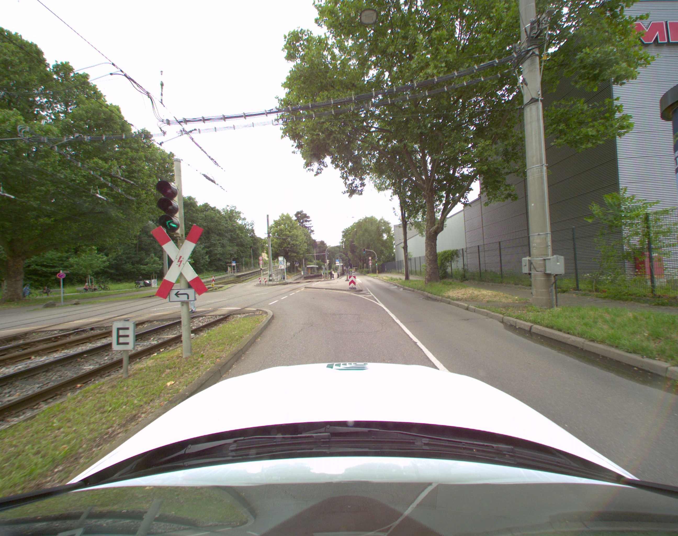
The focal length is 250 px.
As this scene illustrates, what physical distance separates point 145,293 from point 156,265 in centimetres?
1762

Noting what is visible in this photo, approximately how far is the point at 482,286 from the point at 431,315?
935 cm

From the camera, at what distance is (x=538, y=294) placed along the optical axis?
7515 millimetres

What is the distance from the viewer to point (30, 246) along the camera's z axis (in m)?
22.3

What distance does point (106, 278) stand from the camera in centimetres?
4624

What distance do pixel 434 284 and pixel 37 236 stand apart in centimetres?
3309

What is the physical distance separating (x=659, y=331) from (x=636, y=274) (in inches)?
205

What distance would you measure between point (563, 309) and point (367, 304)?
6.66 meters

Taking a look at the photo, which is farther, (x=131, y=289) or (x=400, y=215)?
(x=131, y=289)

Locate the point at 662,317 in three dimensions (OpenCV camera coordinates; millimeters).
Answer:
(6416, 1001, 5100)

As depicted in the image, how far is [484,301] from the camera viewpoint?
1010 cm

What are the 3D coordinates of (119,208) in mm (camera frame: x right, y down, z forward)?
(-21443, -5450, 24218)

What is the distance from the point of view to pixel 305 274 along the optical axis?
72443 mm

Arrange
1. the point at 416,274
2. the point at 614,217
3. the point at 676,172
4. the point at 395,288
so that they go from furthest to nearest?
1. the point at 416,274
2. the point at 395,288
3. the point at 614,217
4. the point at 676,172

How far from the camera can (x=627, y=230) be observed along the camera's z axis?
8.12 metres

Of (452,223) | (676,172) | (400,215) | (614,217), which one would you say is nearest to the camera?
(676,172)

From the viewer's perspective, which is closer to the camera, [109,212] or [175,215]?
[109,212]

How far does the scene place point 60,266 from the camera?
39.8 metres

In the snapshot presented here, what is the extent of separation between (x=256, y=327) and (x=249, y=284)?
1314 inches

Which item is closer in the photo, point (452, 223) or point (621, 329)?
point (621, 329)

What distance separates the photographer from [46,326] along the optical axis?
32.2ft

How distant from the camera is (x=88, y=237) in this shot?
25.3m

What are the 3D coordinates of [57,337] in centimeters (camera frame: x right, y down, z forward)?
(-894, 218, 793)
